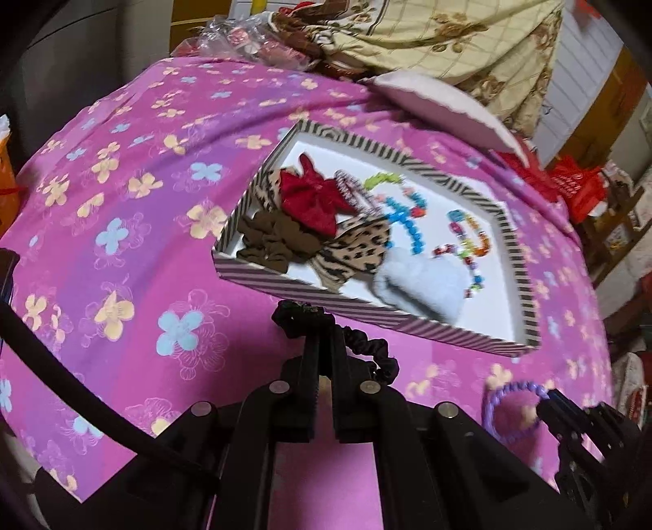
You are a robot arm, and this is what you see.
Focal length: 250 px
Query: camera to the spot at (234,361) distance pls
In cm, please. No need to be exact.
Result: about 16 centimeters
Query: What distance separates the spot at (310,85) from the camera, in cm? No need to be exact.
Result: about 45 centimeters
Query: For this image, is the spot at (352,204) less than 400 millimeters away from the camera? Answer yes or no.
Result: yes
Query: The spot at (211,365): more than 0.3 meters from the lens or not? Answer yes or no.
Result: no
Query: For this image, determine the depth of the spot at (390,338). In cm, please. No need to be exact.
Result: about 20 centimeters
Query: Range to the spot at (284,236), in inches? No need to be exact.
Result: about 7 inches
